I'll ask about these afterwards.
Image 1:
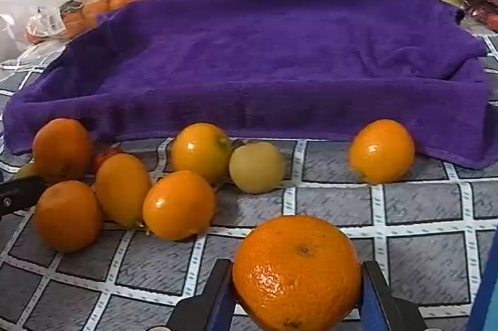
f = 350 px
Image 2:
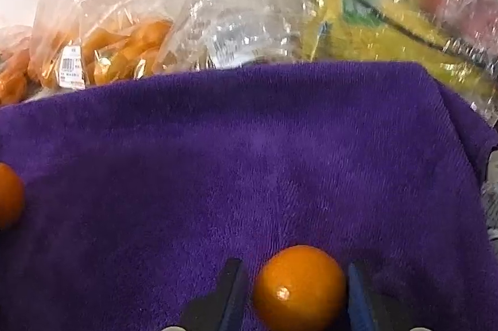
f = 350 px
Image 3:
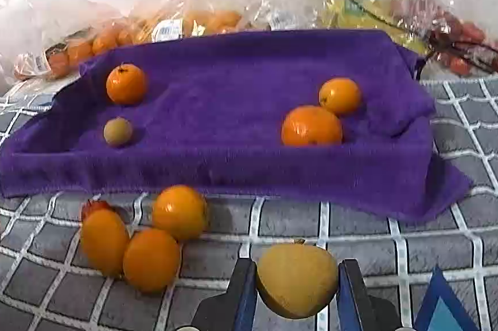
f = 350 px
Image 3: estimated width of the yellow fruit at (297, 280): 2.5 cm
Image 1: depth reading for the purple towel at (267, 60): 27.4 cm
